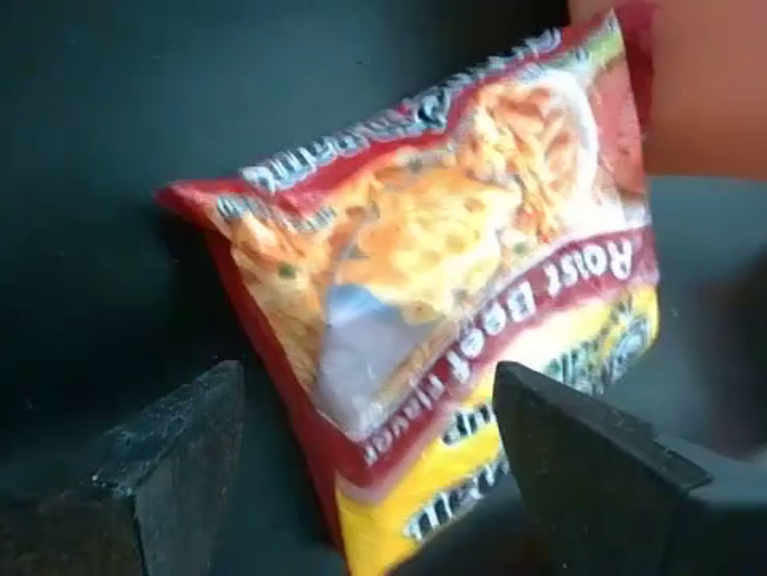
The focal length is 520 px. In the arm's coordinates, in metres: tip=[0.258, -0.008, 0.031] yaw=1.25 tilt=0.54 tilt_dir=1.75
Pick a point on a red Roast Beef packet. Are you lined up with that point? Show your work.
Red Roast Beef packet: at (449, 304)
Where the gripper would land: (371, 383)
Offset right in the picture ≈ 0.015 m
Offset up in the picture ≈ 0.016 m
Picture right, in the arm's axes = (cos(yaw), sin(yaw)) = (cos(1.25), sin(1.25)) = (0.315, 0.949)
Picture up, in the arm's axes = (-sin(yaw), cos(yaw)) = (-0.949, 0.315)
Move = offset right * picture right + offset up * picture up = 0.015 * (0.315, 0.949) + 0.016 * (-0.949, 0.315) = (-0.010, 0.019) m
Target = tip + move = (0.258, -0.008) + (-0.010, 0.019) = (0.248, 0.011) m
Length of the move = sqrt((-0.010)^2 + 0.019^2) = 0.021 m
Lined up (within 0.02 m)? 0.021 >= 0.02, so no
